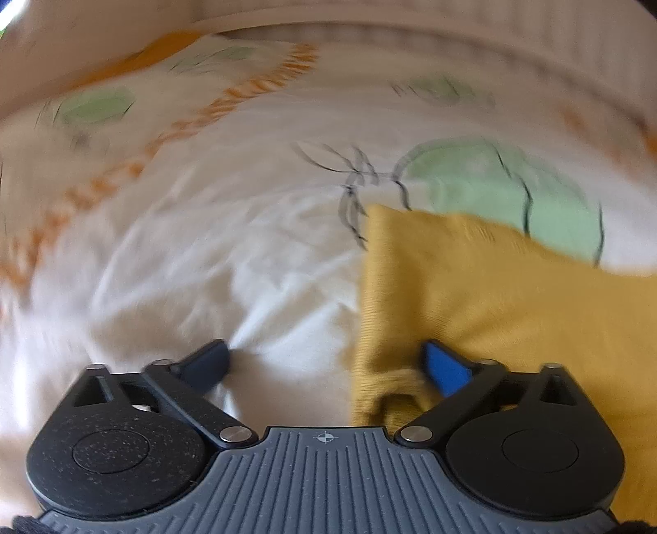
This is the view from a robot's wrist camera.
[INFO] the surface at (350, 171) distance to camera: 25.1 centimetres
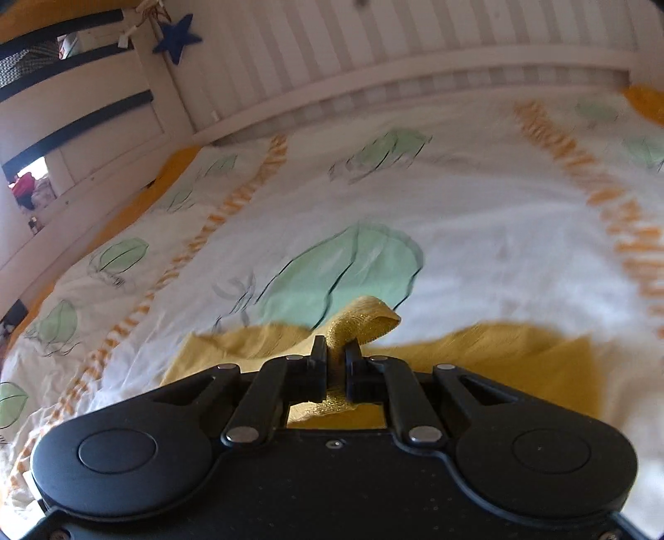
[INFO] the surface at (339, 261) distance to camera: 42.8 centimetres
